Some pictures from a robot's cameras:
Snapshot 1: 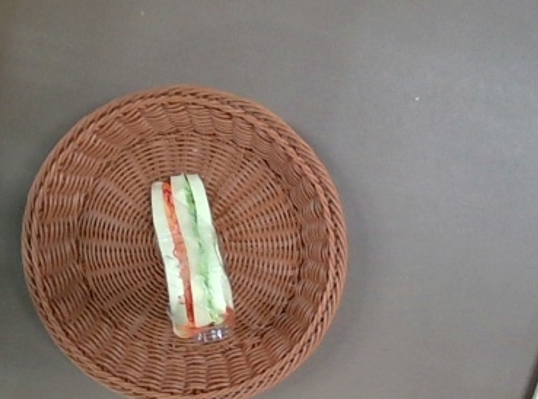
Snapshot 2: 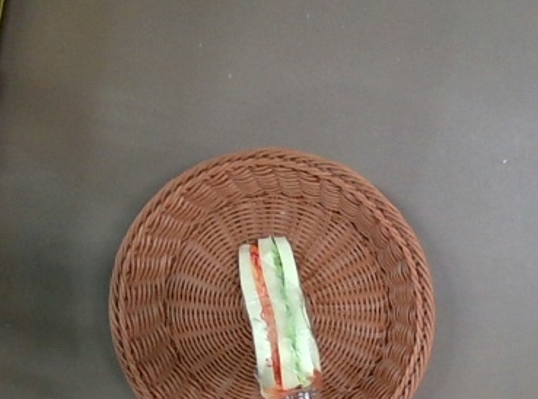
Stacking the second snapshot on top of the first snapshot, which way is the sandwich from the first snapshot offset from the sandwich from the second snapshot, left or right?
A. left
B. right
A
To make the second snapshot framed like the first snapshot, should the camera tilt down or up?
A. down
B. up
A
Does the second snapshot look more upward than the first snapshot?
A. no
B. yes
B
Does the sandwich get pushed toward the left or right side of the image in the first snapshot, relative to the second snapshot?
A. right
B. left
B
